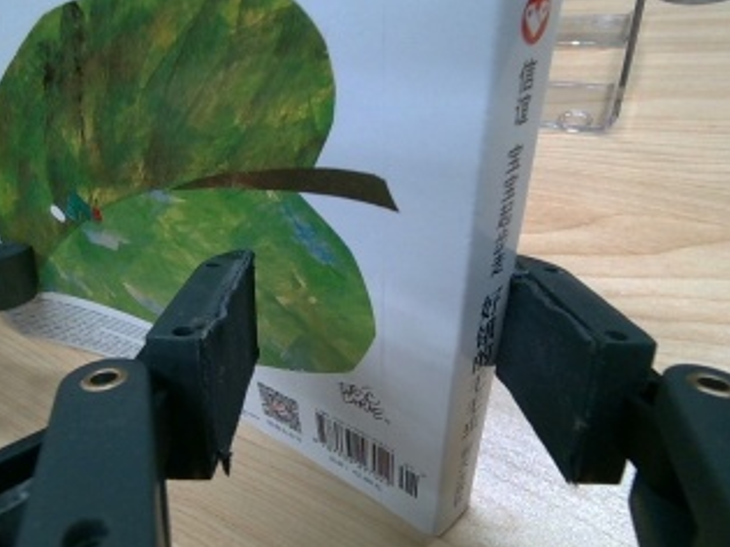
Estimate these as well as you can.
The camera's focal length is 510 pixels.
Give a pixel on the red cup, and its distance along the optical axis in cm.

red cup not found

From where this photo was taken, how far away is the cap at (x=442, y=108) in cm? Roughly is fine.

cap not found

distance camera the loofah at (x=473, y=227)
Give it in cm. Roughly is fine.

not found

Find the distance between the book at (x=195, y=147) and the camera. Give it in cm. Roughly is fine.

9

